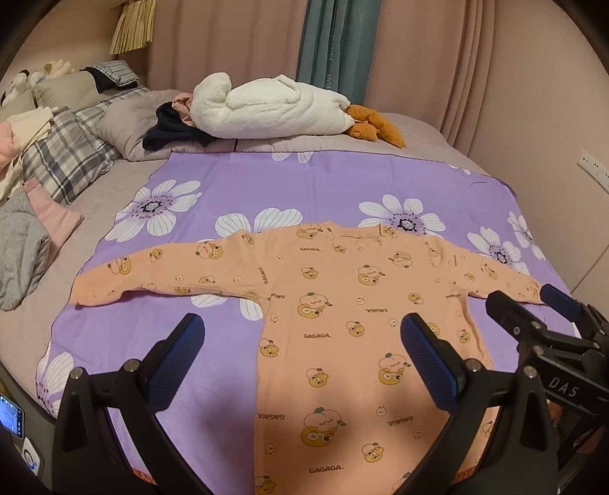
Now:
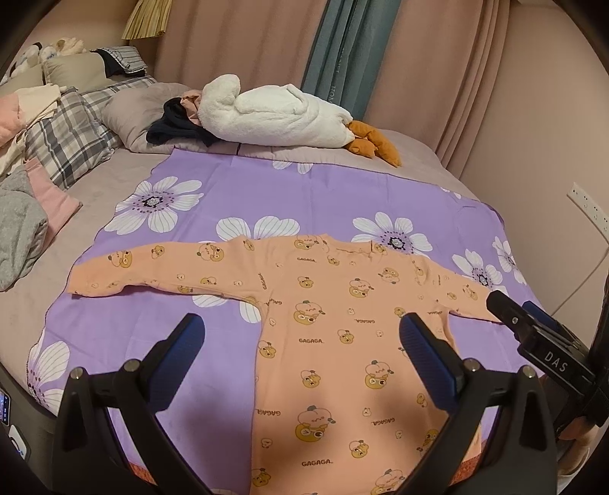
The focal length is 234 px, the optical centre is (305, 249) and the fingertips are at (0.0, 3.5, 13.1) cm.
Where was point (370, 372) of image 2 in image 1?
[384, 366]
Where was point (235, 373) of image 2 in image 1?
[235, 375]
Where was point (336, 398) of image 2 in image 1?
[346, 397]
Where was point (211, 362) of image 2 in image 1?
[210, 364]
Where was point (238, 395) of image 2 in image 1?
[238, 398]
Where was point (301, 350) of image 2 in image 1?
[306, 347]
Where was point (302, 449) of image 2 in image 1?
[309, 455]
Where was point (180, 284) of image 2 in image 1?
[177, 285]
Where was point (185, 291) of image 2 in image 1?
[183, 292]
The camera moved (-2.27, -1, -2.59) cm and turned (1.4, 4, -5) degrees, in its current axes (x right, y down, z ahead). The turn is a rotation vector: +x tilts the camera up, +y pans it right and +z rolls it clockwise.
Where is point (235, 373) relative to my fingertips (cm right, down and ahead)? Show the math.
Match in image 1: (235, 375)
Lens distortion: large, but it has little effect on this depth
With the camera's turn undone = (235, 375) rotated by (-1.4, -4, 5) degrees = (204, 378)
Parallax in x = 204 − 235 = -31 px
Pixels from centre = 204 − 305 = -101 px
Depth = (focal length × move right − pixels from centre × move ahead) / parallax = (234 × (-2.27) − (-101) × (-2.59)) / (-31) = (-531.18 − 261.59) / (-31) = -792.77 / (-31) = 25.6 cm
Right of the camera ≈ -8.8 cm
Down from the camera ≈ 15.7 cm
Offset = (right, down, depth) − fingertips = (-8.8, 15.7, 25.6) − (0.0, 3.5, 13.1) = (-8.8, 12.2, 12.5) cm
Between the fingers? no
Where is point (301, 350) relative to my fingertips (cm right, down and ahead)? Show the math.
Match in image 1: (306, 347)
Lens distortion: small
With the camera's turn undone = (306, 347) rotated by (-1.4, -4, 5) degrees = (281, 353)
Parallax in x = 281 − 301 = -20 px
Pixels from centre = 281 − 305 = -24 px
Depth = (focal length × move right − pixels from centre × move ahead) / parallax = (234 × (-2.27) − (-24) × (-2.59)) / (-20) = (-531.18 − 62.16) / (-20) = -593.34 / (-20) = 29.7 cm
Right of the camera ≈ -0.5 cm
Down from the camera ≈ 13.7 cm
Offset = (right, down, depth) − fingertips = (-0.5, 13.7, 29.7) − (0.0, 3.5, 13.1) = (-0.5, 10.2, 16.6) cm
Between the fingers? no
